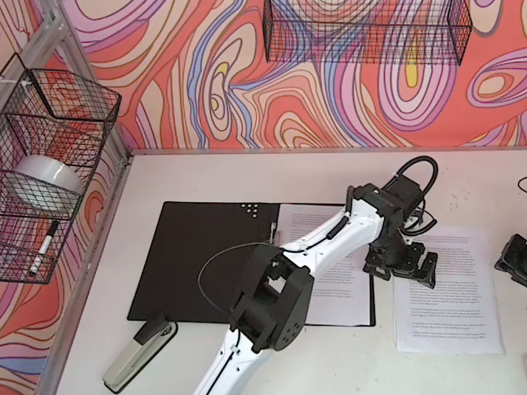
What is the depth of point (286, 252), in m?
0.635
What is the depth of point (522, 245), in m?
0.899
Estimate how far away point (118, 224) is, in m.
1.091
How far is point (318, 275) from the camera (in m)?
0.629
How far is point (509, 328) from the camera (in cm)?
93.0
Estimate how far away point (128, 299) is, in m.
0.957
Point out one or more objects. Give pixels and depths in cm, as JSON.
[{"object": "black silver stapler", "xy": [133, 361], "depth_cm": 84.6}]
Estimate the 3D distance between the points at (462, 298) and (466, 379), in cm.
16.8
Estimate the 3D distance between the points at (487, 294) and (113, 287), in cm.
77.3
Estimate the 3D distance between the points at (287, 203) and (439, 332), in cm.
45.3
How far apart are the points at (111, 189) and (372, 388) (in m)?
0.817
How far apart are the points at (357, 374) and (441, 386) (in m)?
0.153
